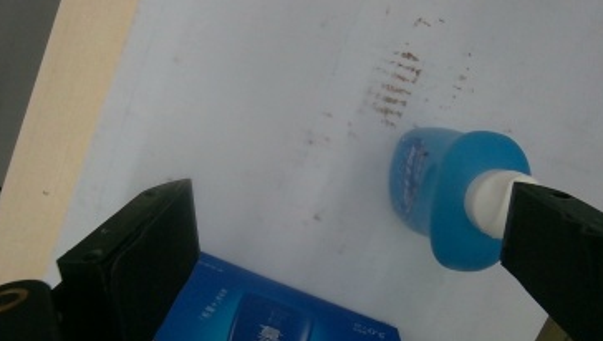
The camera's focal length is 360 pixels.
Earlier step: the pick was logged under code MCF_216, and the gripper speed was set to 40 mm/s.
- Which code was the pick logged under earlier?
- The pick was logged under code MCF_216.
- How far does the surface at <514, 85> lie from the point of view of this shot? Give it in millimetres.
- Looking through the camera, the surface at <514, 85> is about 336 millimetres away.
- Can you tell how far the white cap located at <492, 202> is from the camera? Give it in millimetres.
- Measured from the camera, the white cap located at <492, 202> is 161 millimetres away.
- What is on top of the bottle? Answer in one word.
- Cap
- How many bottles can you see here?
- There is one bottle.
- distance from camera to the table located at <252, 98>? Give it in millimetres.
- In camera coordinates, the table located at <252, 98> has a depth of 357 millimetres.
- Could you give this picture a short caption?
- Gripper above a bottle and a box
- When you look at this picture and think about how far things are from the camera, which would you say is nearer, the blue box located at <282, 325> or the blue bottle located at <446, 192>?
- Of the blue box located at <282, 325> and the blue bottle located at <446, 192>, the shallower in depth is the blue bottle.
